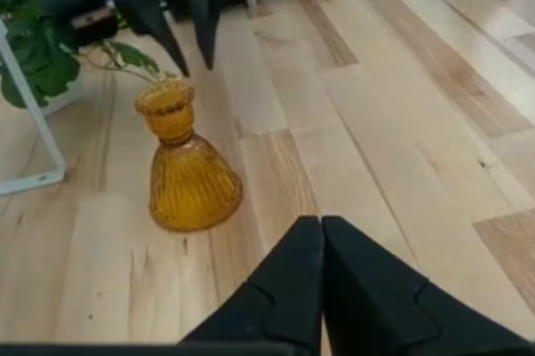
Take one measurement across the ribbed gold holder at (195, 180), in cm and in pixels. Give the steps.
Actual size ≈ 10.5 cm
Opposite edges: (179, 80), (200, 230)
Size in the image = √((200 - 179)² + (230 - 80)²) = 151 px
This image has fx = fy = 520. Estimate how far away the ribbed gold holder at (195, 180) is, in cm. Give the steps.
Distance from the camera = focal length × actual size / size in the image = 520 × 10.5 / 151 = 36.2 cm
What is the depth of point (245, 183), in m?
0.404
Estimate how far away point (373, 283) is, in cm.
7.5
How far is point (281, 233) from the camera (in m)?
0.358
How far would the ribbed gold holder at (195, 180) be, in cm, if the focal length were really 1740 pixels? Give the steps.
Distance from the camera = focal length × actual size / size in the image = 1740 × 10.5 / 151 = 121.0 cm
